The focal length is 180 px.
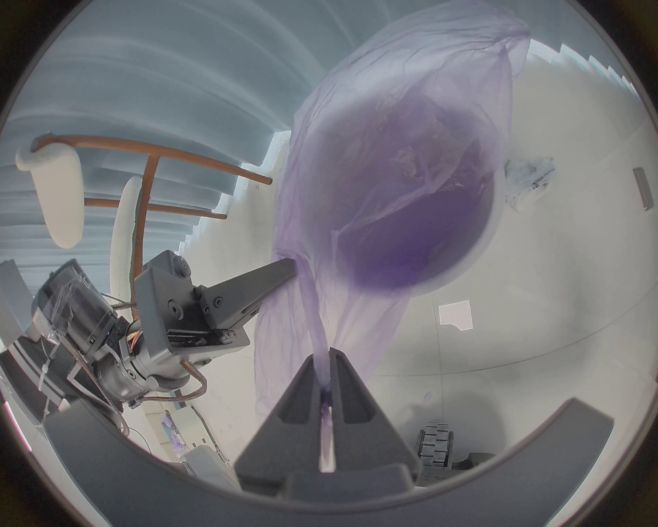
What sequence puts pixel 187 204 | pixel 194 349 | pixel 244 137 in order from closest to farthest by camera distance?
1. pixel 194 349
2. pixel 244 137
3. pixel 187 204

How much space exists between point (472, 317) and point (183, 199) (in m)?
1.06

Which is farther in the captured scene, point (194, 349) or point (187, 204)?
point (187, 204)

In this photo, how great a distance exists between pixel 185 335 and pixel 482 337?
0.45 m

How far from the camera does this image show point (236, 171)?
18.60 inches

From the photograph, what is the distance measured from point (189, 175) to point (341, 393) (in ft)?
2.55

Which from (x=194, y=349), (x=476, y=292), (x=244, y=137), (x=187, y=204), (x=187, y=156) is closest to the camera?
(x=194, y=349)

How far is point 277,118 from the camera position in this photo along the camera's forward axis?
0.41 meters

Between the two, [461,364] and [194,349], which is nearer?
[194,349]

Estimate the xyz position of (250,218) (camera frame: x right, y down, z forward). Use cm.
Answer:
(-29.6, -17.3, 63.6)

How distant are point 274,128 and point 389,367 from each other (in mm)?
807

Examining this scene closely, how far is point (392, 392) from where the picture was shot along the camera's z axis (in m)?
0.37

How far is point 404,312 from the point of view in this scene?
0.36m

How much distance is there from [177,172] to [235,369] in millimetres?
948

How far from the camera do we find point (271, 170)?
1.886ft

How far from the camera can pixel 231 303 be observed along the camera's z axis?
0.10 m

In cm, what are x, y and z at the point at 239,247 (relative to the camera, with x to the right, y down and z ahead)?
(-36.3, -6.8, 67.9)

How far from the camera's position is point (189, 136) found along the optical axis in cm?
35.6

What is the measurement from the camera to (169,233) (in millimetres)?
907

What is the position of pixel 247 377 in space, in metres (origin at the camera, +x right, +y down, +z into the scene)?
(-0.397, 0.560, 0.742)

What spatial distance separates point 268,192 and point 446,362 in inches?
27.98

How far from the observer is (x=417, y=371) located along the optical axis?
341mm

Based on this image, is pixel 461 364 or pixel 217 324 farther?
pixel 461 364
